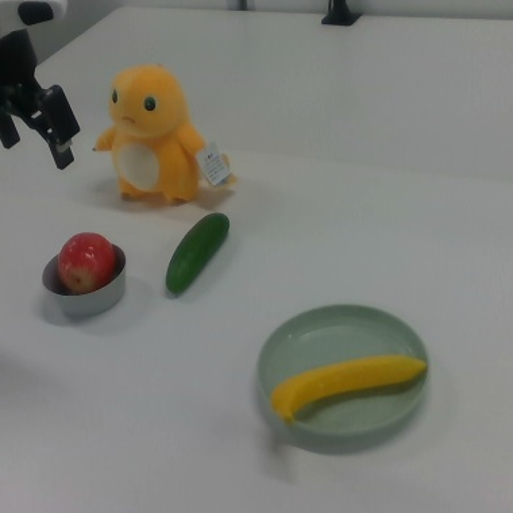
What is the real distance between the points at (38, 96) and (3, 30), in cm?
7.6
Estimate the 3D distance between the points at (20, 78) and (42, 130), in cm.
6.1
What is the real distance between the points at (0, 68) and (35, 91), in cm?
4.5
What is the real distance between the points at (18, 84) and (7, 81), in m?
0.01
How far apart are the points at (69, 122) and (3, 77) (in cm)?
8.3
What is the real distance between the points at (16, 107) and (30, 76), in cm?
3.8
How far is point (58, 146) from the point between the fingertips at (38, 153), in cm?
6.5
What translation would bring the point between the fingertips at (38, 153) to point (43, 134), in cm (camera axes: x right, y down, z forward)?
2.0, -1.8, -6.3
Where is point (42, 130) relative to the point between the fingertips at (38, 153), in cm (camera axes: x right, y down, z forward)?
1.9, -2.2, -6.7
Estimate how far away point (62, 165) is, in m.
0.91
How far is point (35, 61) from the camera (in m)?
0.86
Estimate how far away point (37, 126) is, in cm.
87.5
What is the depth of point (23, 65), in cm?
84.4
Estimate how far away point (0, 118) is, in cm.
94.4
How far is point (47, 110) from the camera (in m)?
0.84
